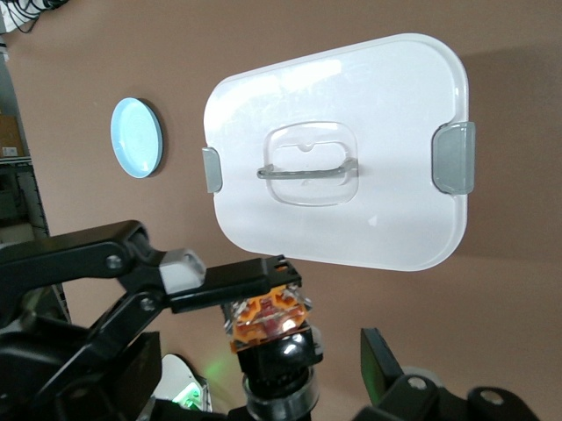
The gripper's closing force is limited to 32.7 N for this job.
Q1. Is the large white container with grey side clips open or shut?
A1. Shut

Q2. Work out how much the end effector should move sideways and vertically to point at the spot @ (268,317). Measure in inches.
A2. right: 0.2 in / up: 0.4 in

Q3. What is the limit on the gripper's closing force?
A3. The closing force is limited to 32.7 N.

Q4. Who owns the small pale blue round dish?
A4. Can't tell from the photo

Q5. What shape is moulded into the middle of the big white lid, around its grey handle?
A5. A rounded rectangle is moulded around the handle.

